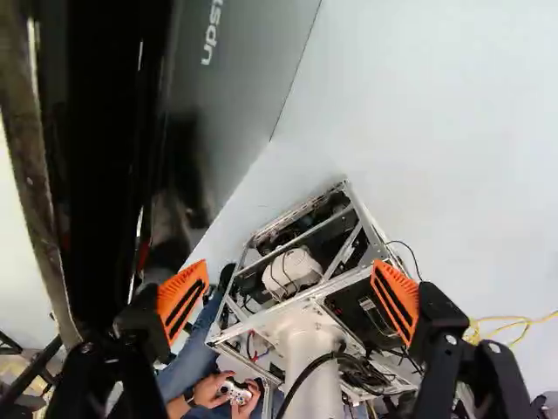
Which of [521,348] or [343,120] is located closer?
[343,120]

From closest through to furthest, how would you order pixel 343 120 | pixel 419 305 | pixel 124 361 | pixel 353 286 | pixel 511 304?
pixel 124 361
pixel 419 305
pixel 353 286
pixel 343 120
pixel 511 304

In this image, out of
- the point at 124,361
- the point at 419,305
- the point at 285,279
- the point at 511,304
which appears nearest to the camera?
the point at 124,361

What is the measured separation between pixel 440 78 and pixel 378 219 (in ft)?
1.839

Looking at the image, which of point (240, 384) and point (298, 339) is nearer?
point (298, 339)

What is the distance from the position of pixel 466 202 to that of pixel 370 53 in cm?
74.3

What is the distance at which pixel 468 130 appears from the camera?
0.772 m

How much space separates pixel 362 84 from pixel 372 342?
0.813 meters

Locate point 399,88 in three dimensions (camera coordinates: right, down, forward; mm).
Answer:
(390, -454, 722)

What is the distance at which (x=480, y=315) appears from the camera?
1.259 meters

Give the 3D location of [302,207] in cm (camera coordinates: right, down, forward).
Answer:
(6.1, -4.9, 90.1)

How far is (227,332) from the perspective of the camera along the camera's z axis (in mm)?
513

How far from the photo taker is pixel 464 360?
0.330 feet

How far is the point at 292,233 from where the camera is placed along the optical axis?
0.911 m

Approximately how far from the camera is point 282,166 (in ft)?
2.855

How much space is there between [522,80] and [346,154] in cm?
63.3

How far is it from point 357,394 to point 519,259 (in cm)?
108.9

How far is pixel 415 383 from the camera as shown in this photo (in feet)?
1.837

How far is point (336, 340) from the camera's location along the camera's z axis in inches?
20.28

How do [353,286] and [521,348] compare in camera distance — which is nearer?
[353,286]

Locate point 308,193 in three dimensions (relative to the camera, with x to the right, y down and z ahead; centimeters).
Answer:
(8.9, -11.2, 92.5)

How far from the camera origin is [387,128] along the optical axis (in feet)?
2.569

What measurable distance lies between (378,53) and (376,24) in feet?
0.255
